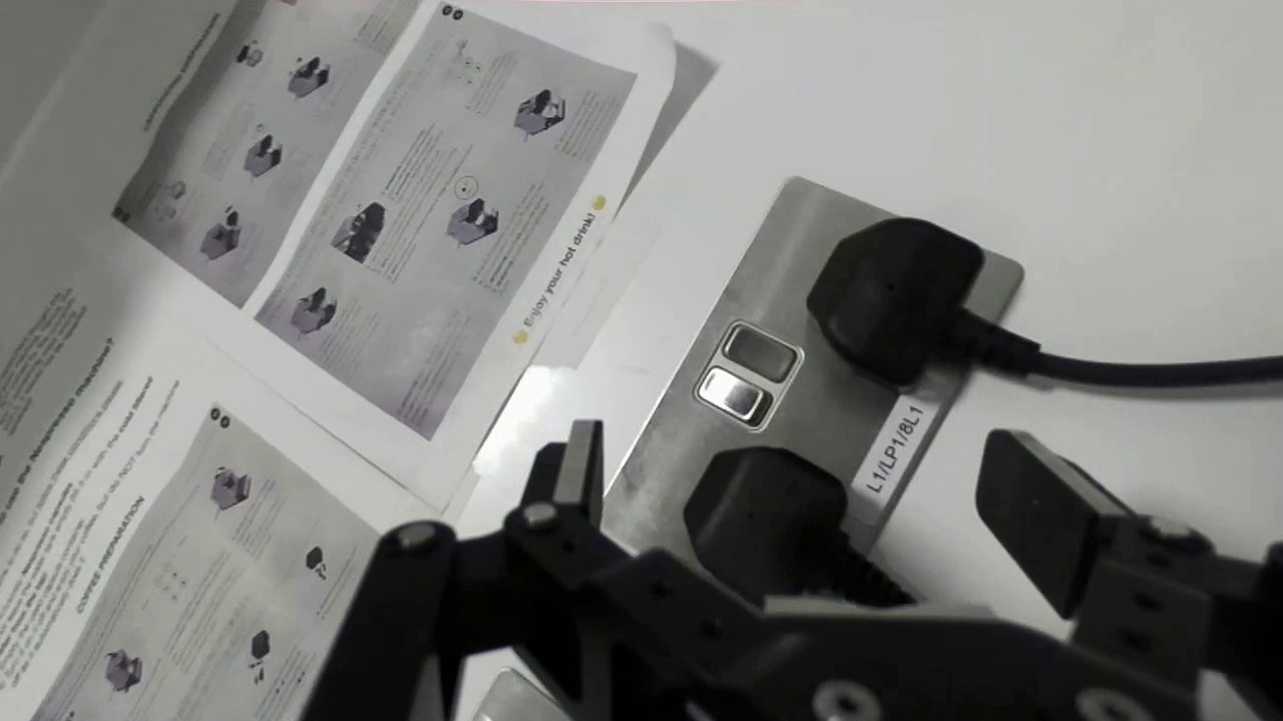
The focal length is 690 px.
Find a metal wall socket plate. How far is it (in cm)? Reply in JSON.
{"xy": [857, 427], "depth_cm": 23.0}
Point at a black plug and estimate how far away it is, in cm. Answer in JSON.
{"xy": [764, 514], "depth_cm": 21.0}
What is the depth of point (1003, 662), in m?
0.077
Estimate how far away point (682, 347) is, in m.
0.256
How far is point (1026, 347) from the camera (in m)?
0.206
